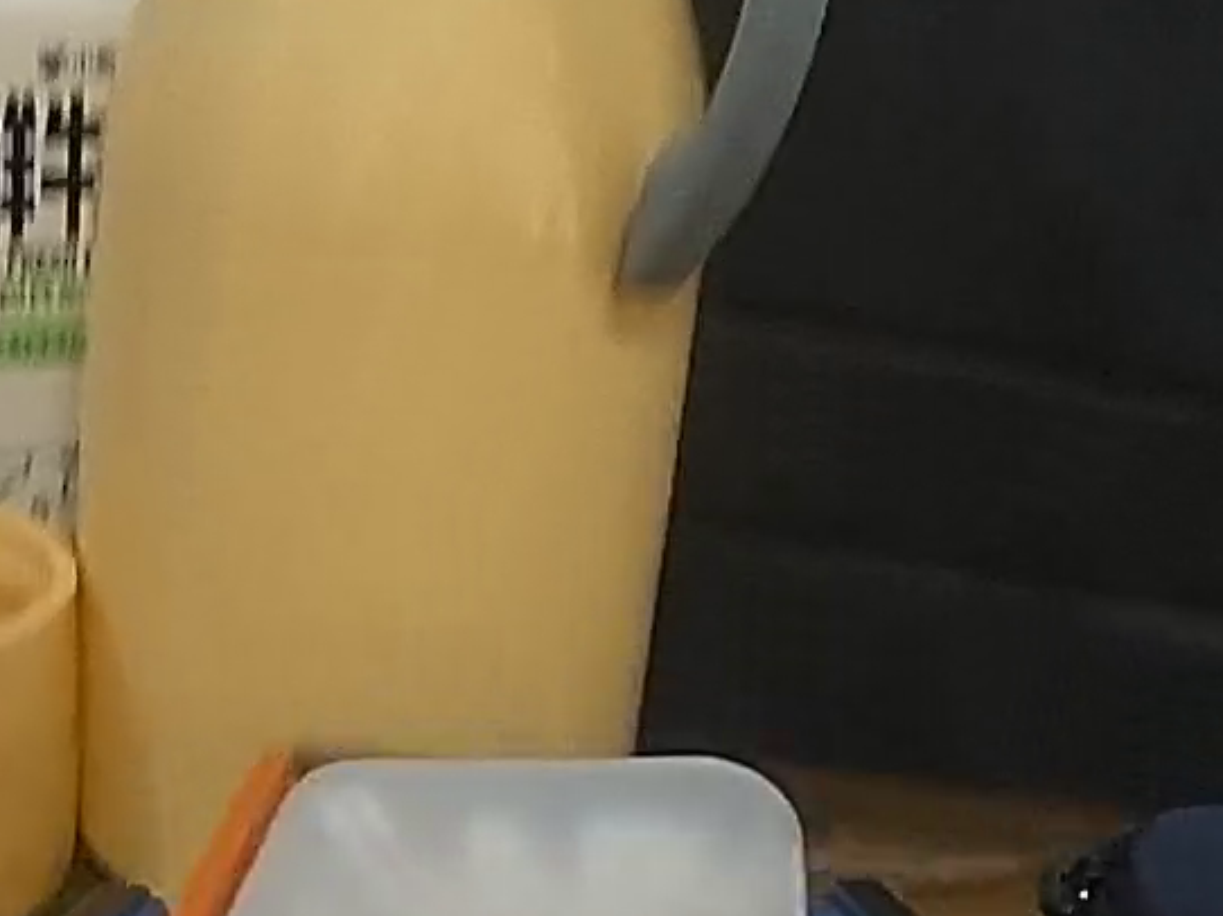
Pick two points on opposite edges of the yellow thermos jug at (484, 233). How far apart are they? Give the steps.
True size ~ 12.5 cm
Endpoints: (114, 135), (692, 288)
Size in the image = sqrt((692 - 114)**2 + (288 - 135)**2) = 598 px
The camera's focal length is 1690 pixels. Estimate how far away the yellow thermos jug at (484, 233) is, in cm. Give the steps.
Distance from the camera = focal length * true size / size in the image = 1690 * 12.5 / 598 = 35.3 cm
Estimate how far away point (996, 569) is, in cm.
47.8
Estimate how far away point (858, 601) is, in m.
0.48
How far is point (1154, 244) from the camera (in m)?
0.45
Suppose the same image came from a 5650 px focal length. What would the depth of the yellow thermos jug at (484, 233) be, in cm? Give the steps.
Distance from the camera = focal length * true size / size in the image = 5650 * 12.5 / 598 = 118.1 cm
